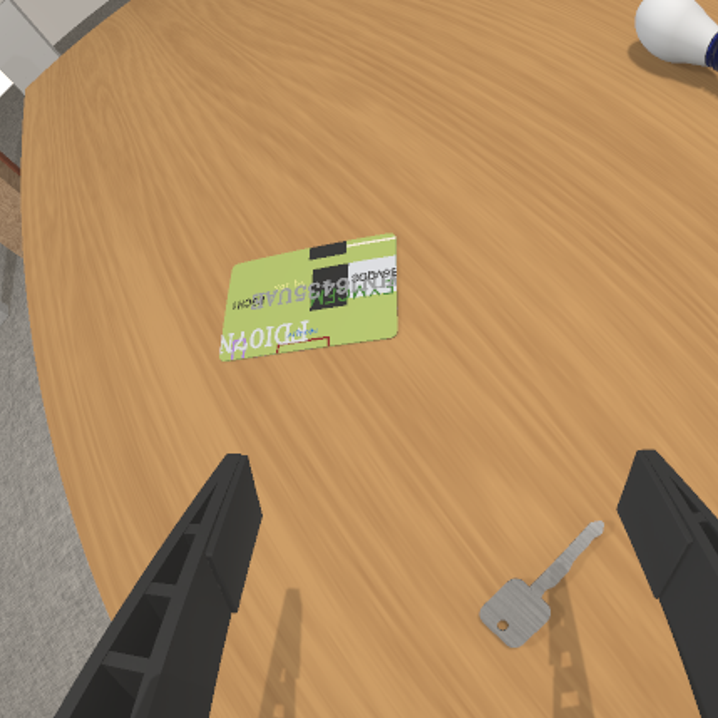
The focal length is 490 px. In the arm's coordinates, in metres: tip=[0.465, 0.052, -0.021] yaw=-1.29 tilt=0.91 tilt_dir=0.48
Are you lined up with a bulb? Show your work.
Bulb: pixel (693, 39)
Going straight down, the gripper lands at: (477, 514)
Gap right in the image ≈ 0.142 m
Gap up in the image ≈ 0.230 m
Image right, in the arm's axes = (cos(yaw), sin(yaw)) = (cos(-1.29), sin(-1.29)) = (0.277, -0.961)
Image up, in the arm's axes = (-sin(yaw), cos(yaw)) = (0.961, 0.277)
Move = gap right × image right + gap up × image up = 0.142 × (0.277, -0.961) + 0.230 × (0.961, 0.277) = (0.260, -0.073) m
New position = tip + move = (0.465, 0.052) + (0.260, -0.073) = (0.725, -0.021) m
Distance to move = √(0.260² + (-0.073)²) = 0.270 m
Lined up (within 0.02 m)? 0.270 ≥ 0.02, so no
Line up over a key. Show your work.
Key: pixel (528, 600)
Going straight down, the gripper lands at: (477, 514)
Gap right in the image ≈ 0.016 m
Gap up in the image ≈ -0.031 m
Image right, in the arm's axes = (cos(yaw), sin(yaw)) = (cos(-1.29), sin(-1.29)) = (0.277, -0.961)
Image up, in the arm's axes = (-sin(yaw), cos(yaw)) = (0.961, 0.277)
Move = gap right × image right + gap up × image up = 0.016 × (0.277, -0.961) + (-0.031) × (0.961, 0.277) = (-0.025, -0.024) m
New position = tip + move = (0.465, 0.052) + (-0.025, -0.024) = (0.440, 0.028) m
Distance to move = √((-0.025)² + (-0.024)²) = 0.035 m
Lined up to begin with (within 0.02 m)? 0.035 ≥ 0.02, so no
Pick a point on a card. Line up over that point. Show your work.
Card: pixel (312, 298)
Going straight down, the gripper lands at: (477, 514)
Gap right in the image ≈ -0.069 m
Gap up in the image ≈ 0.097 m
Image right, in the arm's axes = (cos(yaw), sin(yaw)) = (cos(-1.29), sin(-1.29)) = (0.277, -0.961)
Image up, in the arm's axes = (-sin(yaw), cos(yaw)) = (0.961, 0.277)
Move = gap right × image right + gap up × image up = -0.069 × (0.277, -0.961) + 0.097 × (0.961, 0.277) = (0.074, 0.093) m
New position = tip + move = (0.465, 0.052) + (0.074, 0.093) = (0.539, 0.145) m
Distance to move = √(0.074² + 0.093²) = 0.119 m
Lined up to begin with (within 0.02 m)? 0.119 ≥ 0.02, so no
